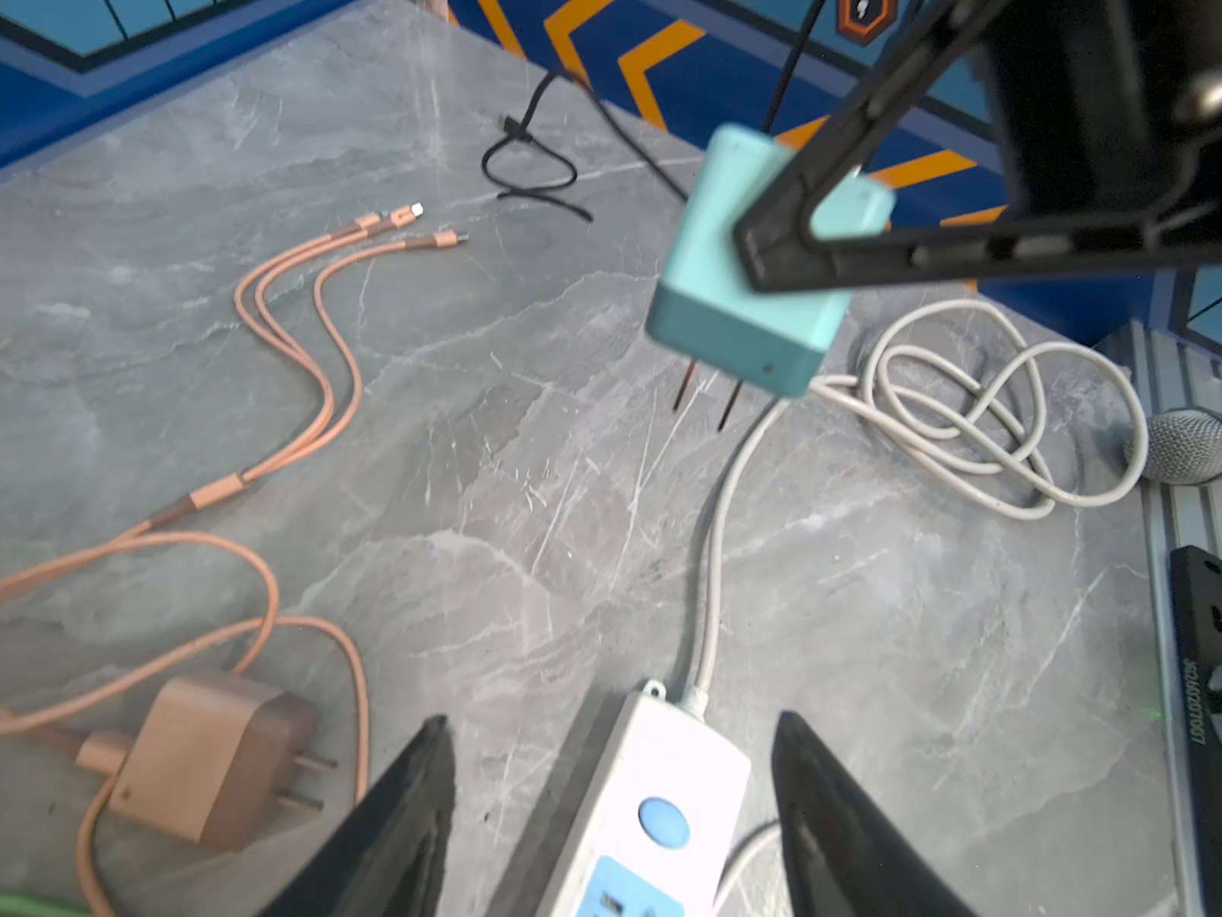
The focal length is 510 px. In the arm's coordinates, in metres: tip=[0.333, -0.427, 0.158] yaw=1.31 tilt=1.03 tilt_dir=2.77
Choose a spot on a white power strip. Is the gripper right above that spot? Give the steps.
White power strip: pixel (663, 786)
Spot straight below the gripper: (558, 765)
Error right in the image: about 0.038 m
Error up in the image: about -0.006 m
Image right, in the arm's axes = (cos(yaw), sin(yaw)) = (cos(1.31), sin(1.31)) = (0.258, 0.966)
Image up, in the arm's axes = (-sin(yaw), cos(yaw)) = (-0.966, 0.258)
Move = error right * image right + error up * image up = 0.038 * (0.258, 0.966) + (-0.006) * (-0.966, 0.258) = (0.016, 0.035) m
New position = tip + move = (0.333, -0.427) + (0.016, 0.035) = (0.349, -0.392) m
Distance to move = sqrt(0.016^2 + 0.035^2) = 0.038 m
Lined up (within 0.02 m)? 0.038 >= 0.02, so no
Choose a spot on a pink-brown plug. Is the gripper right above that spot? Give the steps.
Pink-brown plug: pixel (219, 753)
Spot straight below the gripper: (558, 765)
Error right in the image: about -0.115 m
Error up in the image: about 0.003 m
Image right, in the arm's axes = (cos(yaw), sin(yaw)) = (cos(1.31), sin(1.31)) = (0.258, 0.966)
Image up, in the arm's axes = (-sin(yaw), cos(yaw)) = (-0.966, 0.258)
Move = error right * image right + error up * image up = -0.115 * (0.258, 0.966) + 0.003 * (-0.966, 0.258) = (-0.033, -0.110) m
New position = tip + move = (0.333, -0.427) + (-0.033, -0.110) = (0.300, -0.537) m
Distance to move = sqrt((-0.033)^2 + (-0.110)^2) = 0.115 m
Lined up (within 0.02 m)? 0.115 >= 0.02, so no
